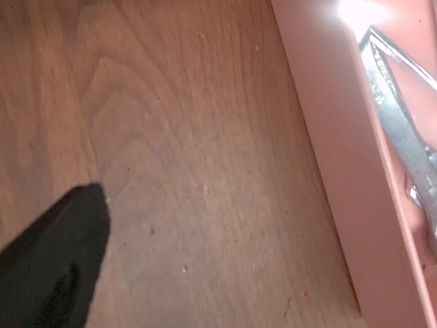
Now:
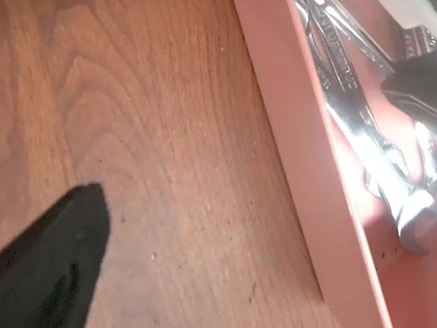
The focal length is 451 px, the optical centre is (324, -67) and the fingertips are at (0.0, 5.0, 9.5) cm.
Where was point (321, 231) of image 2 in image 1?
[359, 240]
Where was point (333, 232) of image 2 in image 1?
[374, 240]
